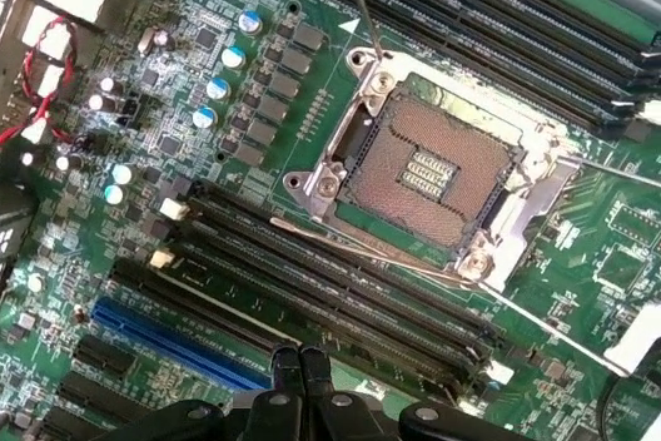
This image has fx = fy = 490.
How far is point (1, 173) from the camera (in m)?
0.21
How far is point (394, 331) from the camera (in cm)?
21.0
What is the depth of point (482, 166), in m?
0.20
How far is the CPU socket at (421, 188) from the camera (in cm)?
19.7
